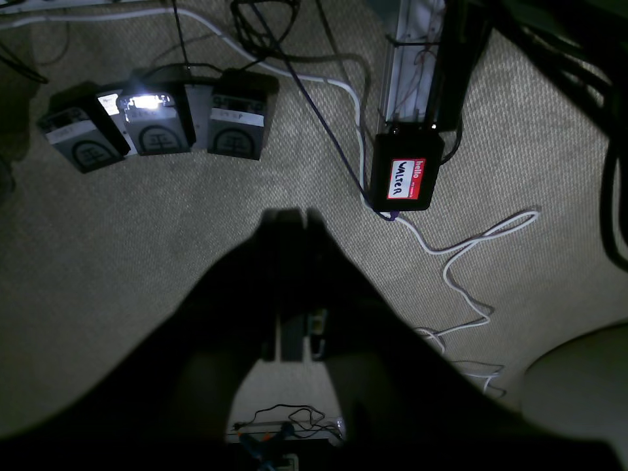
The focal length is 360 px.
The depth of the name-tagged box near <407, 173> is 546mm.
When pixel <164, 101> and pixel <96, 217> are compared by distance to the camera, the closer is pixel <164, 101>.
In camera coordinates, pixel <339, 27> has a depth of 487mm.
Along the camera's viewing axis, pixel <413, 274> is 800mm out.
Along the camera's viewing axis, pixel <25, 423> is 1148mm out.
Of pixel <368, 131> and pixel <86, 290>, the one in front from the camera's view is pixel <368, 131>.
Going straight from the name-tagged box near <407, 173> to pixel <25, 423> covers 1495mm.
